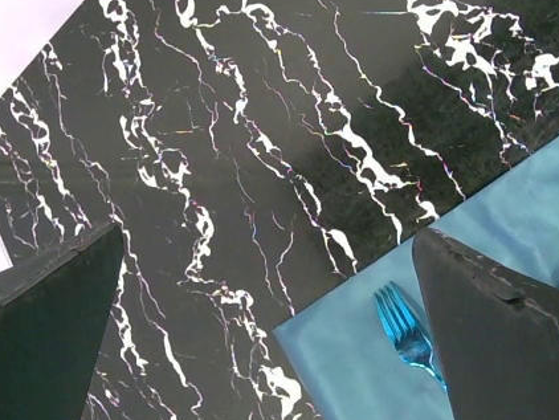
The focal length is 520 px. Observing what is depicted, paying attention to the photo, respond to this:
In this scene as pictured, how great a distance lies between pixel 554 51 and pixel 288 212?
218 mm

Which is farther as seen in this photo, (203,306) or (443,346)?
(203,306)

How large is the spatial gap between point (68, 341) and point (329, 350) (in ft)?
1.023

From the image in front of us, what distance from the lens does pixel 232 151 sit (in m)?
0.434

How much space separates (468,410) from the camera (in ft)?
0.382

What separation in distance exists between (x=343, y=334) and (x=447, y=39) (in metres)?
0.228

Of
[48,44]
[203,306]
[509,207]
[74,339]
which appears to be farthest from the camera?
[48,44]

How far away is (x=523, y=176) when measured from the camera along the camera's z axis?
333mm

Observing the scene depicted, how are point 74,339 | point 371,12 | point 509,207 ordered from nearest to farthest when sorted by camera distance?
point 74,339 → point 509,207 → point 371,12

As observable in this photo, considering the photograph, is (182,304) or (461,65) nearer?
(461,65)

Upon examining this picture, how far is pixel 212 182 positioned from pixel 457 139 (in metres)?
0.204

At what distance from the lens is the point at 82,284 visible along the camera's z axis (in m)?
0.123

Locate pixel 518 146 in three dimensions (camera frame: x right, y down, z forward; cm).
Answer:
(15.7, -4.2, 33.7)

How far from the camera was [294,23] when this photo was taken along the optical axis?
0.401 m

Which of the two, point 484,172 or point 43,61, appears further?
point 43,61

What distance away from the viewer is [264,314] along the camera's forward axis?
0.431 metres

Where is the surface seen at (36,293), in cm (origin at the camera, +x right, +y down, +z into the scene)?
(-4.7, 1.6, 9.9)

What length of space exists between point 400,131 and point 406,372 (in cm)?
17.4

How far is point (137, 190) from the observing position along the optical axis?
48.4 cm

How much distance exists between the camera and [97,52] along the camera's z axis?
1.629ft

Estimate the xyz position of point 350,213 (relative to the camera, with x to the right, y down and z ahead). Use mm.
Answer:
(53, 3, 392)

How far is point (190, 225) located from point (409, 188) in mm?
196

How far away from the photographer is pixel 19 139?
55.5 centimetres
